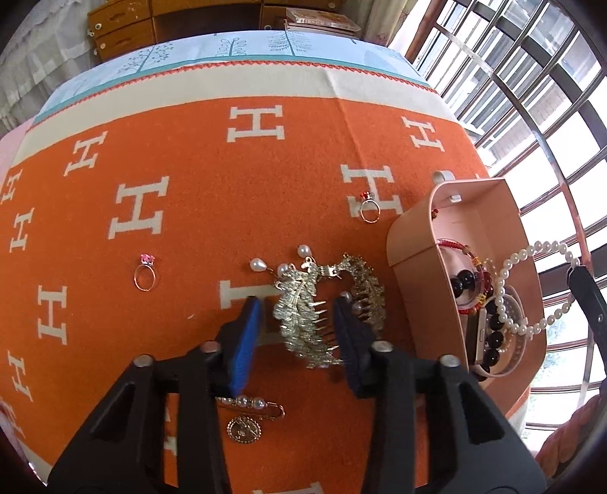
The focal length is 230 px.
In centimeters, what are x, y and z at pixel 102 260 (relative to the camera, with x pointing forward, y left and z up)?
(11.3, 13.0, -1.2)

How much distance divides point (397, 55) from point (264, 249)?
0.402 metres

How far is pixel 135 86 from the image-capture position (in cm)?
17.1

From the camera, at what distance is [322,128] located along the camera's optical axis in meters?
0.174

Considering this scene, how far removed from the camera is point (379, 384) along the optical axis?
6.3 cm

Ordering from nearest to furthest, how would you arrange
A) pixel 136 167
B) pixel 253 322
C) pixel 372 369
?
pixel 372 369, pixel 253 322, pixel 136 167

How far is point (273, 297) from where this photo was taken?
12.6 cm

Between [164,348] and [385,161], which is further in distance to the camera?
[385,161]

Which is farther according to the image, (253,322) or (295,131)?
(295,131)

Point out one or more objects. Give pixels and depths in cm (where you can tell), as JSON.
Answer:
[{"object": "orange blanket", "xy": [189, 160], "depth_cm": 14.6}, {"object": "pink jewelry box", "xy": [417, 243], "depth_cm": 11.3}, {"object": "pink-stone ring", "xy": [145, 272]}, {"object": "pearl pin", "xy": [250, 402], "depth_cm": 10.2}, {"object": "gold medallion", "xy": [244, 429], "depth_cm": 9.6}, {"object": "red cord bracelet", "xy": [455, 245]}]

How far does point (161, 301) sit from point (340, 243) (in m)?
0.113

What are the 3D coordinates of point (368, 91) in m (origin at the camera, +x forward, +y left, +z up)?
(0.208, -0.075, 0.163)

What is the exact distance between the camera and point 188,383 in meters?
0.055

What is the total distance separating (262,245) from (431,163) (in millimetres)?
169

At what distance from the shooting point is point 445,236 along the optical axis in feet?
0.516

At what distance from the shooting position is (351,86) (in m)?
0.206

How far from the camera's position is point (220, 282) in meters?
0.124

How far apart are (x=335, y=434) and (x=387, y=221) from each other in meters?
0.143
